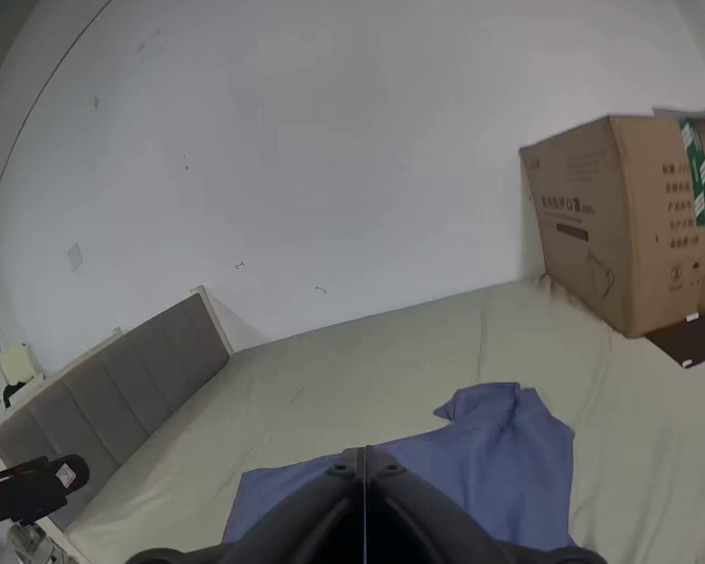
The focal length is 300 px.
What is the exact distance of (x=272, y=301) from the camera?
134.3 centimetres

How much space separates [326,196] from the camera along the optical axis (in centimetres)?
117.2

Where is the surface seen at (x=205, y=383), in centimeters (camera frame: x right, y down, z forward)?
(-66.5, 43.3, 118.3)

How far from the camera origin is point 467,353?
70.4cm

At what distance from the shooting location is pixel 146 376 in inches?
35.92

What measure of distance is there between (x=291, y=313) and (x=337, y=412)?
747mm

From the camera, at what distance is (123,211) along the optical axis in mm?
1378

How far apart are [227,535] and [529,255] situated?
129.3 centimetres

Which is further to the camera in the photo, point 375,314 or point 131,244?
point 131,244

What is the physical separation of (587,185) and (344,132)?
86.1cm

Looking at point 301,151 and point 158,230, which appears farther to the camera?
point 158,230

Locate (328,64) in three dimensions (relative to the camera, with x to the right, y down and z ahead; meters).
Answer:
(-0.100, -0.887, 1.021)

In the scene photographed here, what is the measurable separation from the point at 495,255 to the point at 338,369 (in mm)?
751

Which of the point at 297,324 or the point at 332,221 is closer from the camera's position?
the point at 332,221

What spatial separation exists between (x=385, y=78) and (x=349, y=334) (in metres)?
1.01

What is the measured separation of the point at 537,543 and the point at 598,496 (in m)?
0.11

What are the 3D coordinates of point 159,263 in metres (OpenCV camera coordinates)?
(-1.040, -0.131, 1.416)

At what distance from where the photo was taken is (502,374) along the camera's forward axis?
57.0 cm

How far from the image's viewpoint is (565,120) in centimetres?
89.0

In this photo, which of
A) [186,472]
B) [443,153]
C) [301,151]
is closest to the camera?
[186,472]

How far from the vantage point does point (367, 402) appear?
649 millimetres

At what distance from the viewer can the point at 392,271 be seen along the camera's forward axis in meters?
1.20

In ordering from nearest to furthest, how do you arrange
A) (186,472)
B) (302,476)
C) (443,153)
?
(302,476)
(186,472)
(443,153)
